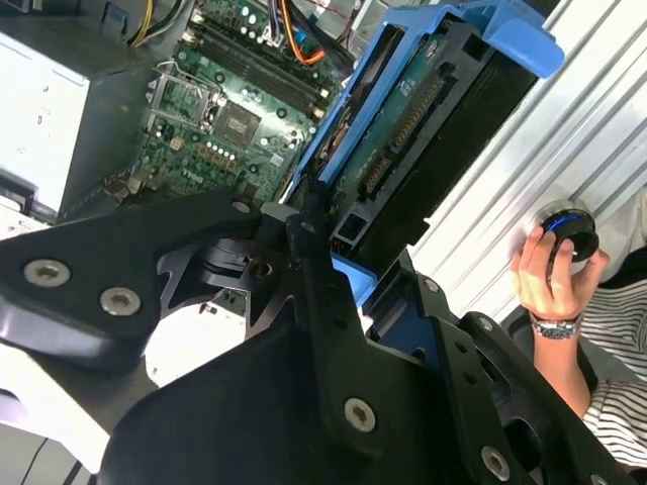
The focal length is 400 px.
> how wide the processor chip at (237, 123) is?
1.7 inches
